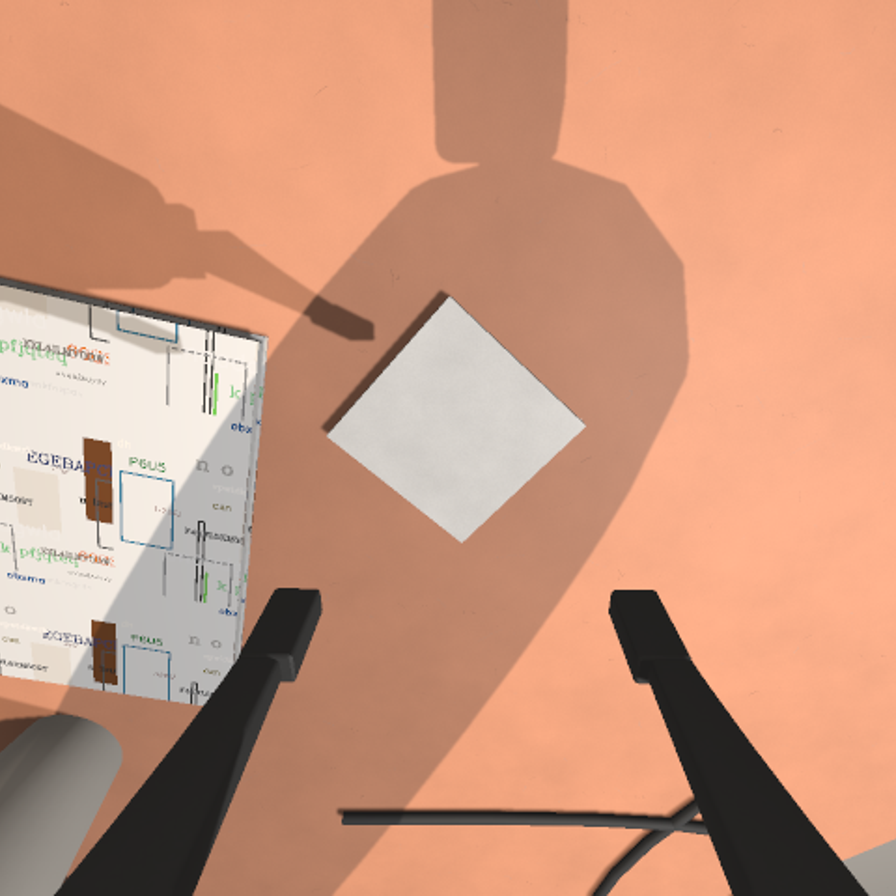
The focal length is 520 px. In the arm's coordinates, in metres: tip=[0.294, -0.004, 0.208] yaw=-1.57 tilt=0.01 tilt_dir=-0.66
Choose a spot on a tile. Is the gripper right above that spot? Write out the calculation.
Tile: pixel (456, 422)
Going straight down, the gripper lands at: (464, 428)
Gap right in the picture ~ -0.004 m
Gap up in the picture ~ 0.002 m
Picture right, in the arm's axes = (cos(yaw), sin(yaw)) = (cos(-1.57), sin(-1.57)) = (0.001, -1.000)
Picture up, in the arm's axes = (-sin(yaw), cos(yaw)) = (1.000, 0.001)
Move = gap right * picture right + gap up * picture up = -0.004 * (0.001, -1.000) + 0.002 * (1.000, 0.001) = (0.002, 0.004) m
New position = tip + move = (0.294, -0.004) + (0.002, 0.004) = (0.296, 0.000) m
Length of the move = sqrt(0.002**2 + 0.004**2) = 0.004 m
Lined up (within 0.02 m)? 0.004 < 0.02, so yes
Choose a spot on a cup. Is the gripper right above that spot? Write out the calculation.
Cup: pixel (10, 818)
Going straight down, the gripper lands at: (464, 428)
Gap right in the picture ~ -0.208 m
Gap up in the picture ~ -0.174 m
Picture right, in the arm's axes = (cos(yaw), sin(yaw)) = (cos(-1.57), sin(-1.57)) = (0.001, -1.000)
Picture up, in the arm's axes = (-sin(yaw), cos(yaw)) = (1.000, 0.001)
Move = gap right * picture right + gap up * picture up = -0.208 * (0.001, -1.000) + (-0.174) * (1.000, 0.001) = (-0.174, 0.208) m
New position = tip + move = (0.294, -0.004) + (-0.174, 0.208) = (0.120, 0.204) m
Length of the move = sqrt((-0.174)**2 + 0.208**2) = 0.271 m
Lined up (within 0.02 m)? 0.271 >= 0.02, so no
